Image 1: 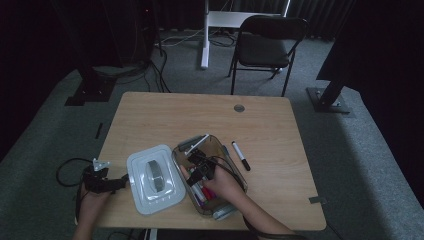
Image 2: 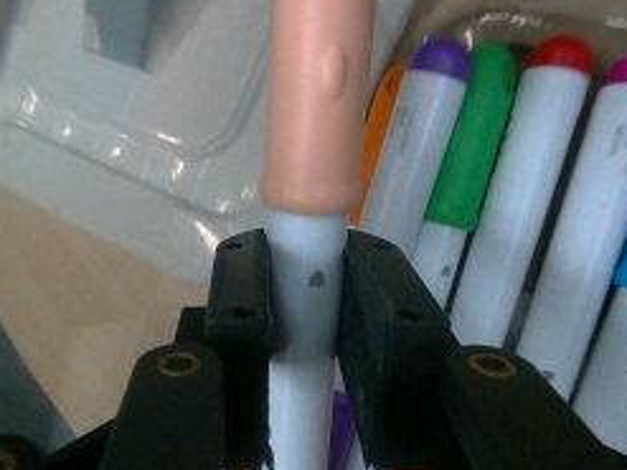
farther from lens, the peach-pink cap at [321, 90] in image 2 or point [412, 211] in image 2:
point [412, 211] in image 2
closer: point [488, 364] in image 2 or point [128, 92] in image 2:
point [488, 364] in image 2
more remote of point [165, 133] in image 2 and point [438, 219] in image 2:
point [165, 133] in image 2
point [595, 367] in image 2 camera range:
0.14 m
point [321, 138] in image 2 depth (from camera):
0.09 m
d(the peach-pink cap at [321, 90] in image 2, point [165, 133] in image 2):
0.10 m
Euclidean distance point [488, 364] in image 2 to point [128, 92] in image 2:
0.15 m
